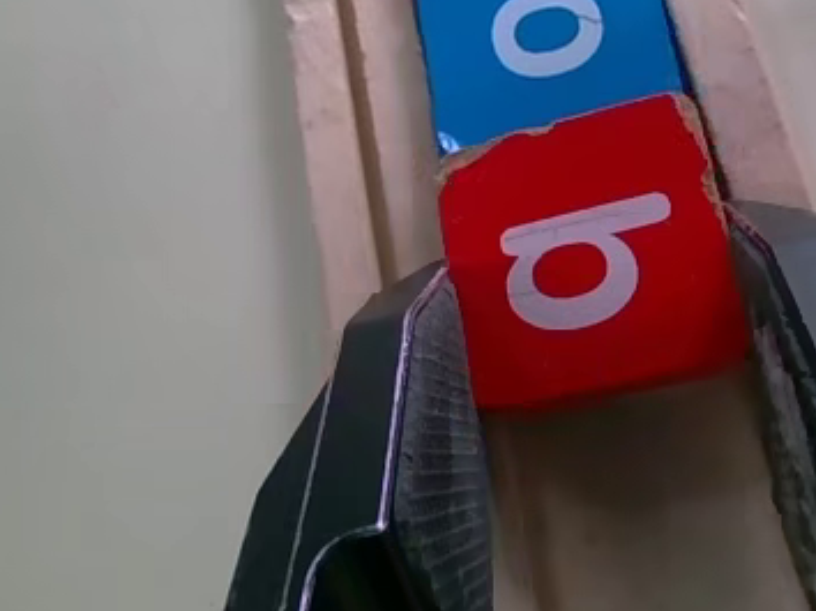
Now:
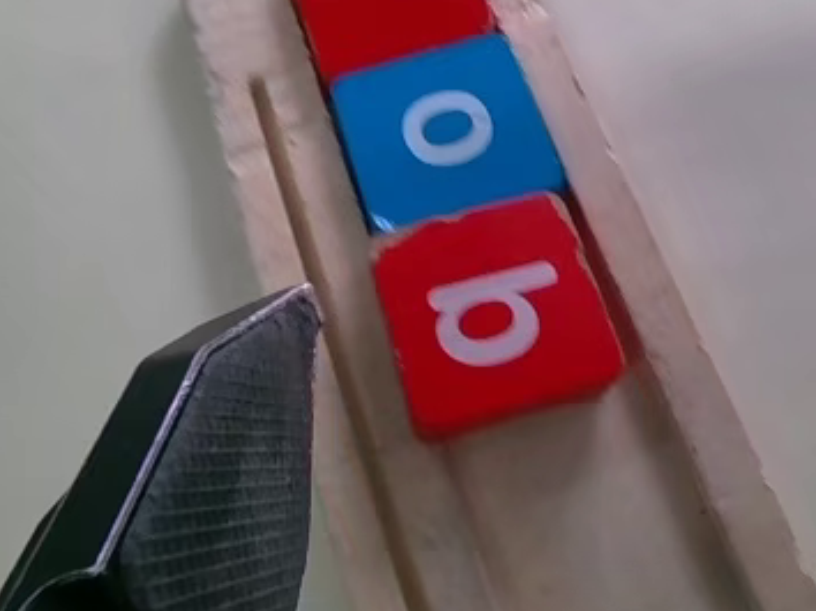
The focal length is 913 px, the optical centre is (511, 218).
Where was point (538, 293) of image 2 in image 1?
moved
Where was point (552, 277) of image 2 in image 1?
moved
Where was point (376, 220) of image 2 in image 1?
moved
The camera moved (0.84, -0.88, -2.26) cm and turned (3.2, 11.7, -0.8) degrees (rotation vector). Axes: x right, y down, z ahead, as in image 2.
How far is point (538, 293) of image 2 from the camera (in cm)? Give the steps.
In image 1: it moved, so can't triangulate
Depth by eye ≈ 13.0 cm
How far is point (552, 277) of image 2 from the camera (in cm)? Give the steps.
In image 1: it moved, so can't triangulate
Depth by eye ≈ 13.1 cm
